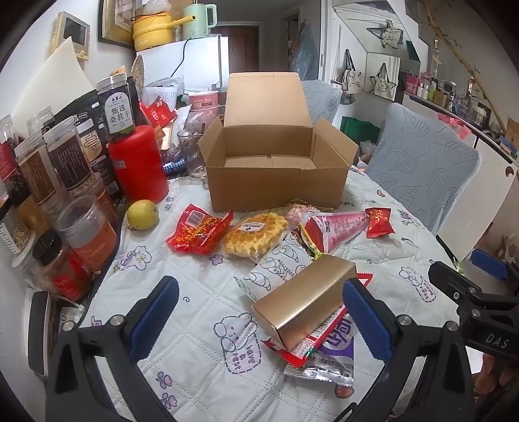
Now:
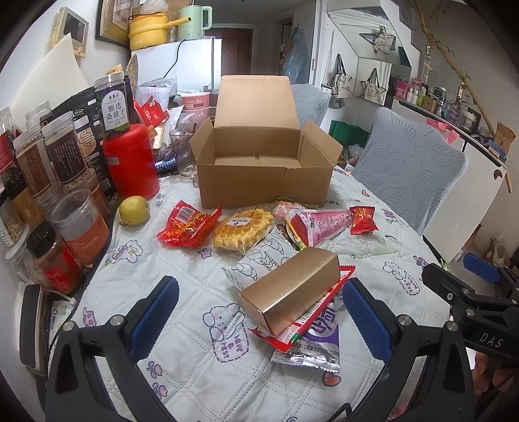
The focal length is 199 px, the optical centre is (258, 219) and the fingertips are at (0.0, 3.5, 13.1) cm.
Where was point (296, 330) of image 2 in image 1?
[311, 344]
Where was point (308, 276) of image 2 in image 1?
[325, 288]
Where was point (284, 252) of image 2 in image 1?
[299, 260]
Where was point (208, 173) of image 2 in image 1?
[218, 176]
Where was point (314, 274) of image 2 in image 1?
[331, 286]
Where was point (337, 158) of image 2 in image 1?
[352, 158]
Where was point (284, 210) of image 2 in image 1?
[299, 214]
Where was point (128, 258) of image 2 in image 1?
[136, 266]
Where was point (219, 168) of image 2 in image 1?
[229, 170]
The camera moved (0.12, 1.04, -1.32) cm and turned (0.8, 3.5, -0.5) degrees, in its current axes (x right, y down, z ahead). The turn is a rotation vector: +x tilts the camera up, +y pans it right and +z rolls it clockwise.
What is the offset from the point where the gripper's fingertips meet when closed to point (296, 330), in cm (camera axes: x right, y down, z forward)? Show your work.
Match in image 1: (311, 344)
Lens distortion: too large to triangulate
Depth by eye ~ 15.6 cm
Right of the camera ~ 3.4 cm
Down from the camera ~ 9.9 cm
Offset = (right, down, depth) - fingertips = (3.4, 9.9, 15.6) - (0.0, 3.5, 13.1) = (3.4, 6.4, 2.5) cm
If I closed now, would that point be between the fingertips? no
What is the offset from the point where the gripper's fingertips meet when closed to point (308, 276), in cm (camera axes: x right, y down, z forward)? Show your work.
Match in image 1: (325, 288)
Lens distortion: too large to triangulate
Depth by eye ~ 17.4 cm
Right of the camera ~ 4.6 cm
Down from the camera ~ 5.2 cm
Offset = (right, down, depth) - fingertips = (4.6, 5.2, 17.4) - (0.0, 3.5, 13.1) = (4.6, 1.7, 4.3) cm
If I closed now, would that point be between the fingertips? no
